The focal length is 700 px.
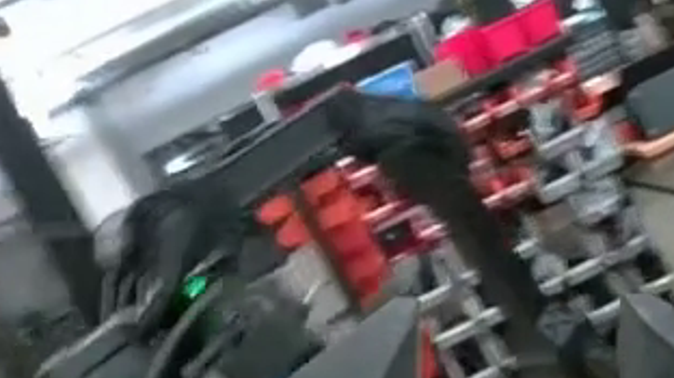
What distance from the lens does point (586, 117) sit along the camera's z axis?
7.380 feet

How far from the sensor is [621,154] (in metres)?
2.19

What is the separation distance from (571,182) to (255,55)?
2.92 meters

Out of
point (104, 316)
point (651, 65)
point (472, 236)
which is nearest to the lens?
point (104, 316)

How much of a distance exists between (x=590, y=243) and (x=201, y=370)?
2060 millimetres

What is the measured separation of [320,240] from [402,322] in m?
2.63

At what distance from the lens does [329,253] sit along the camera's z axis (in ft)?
8.89

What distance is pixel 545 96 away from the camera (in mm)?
2252

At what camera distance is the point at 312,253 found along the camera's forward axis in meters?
2.83

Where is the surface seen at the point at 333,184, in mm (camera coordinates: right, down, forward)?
(-2, -16, 2640)

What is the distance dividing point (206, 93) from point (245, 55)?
0.36 metres

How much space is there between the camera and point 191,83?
4.73m

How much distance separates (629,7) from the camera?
4.64 meters

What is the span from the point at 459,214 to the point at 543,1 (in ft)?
6.08

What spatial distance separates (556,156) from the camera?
7.301 ft

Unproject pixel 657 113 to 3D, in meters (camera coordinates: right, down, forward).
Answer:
(1.067, -0.255, 2.194)

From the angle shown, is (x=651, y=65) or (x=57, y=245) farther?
(x=651, y=65)

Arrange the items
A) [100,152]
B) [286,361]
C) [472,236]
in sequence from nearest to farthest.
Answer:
[286,361], [472,236], [100,152]

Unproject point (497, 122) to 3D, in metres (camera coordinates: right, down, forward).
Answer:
(0.542, -0.225, 2.294)

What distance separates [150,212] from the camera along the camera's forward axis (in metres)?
0.47

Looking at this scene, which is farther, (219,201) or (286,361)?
(219,201)

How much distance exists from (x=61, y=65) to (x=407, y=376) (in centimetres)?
501.3

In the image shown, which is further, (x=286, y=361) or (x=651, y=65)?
(x=651, y=65)
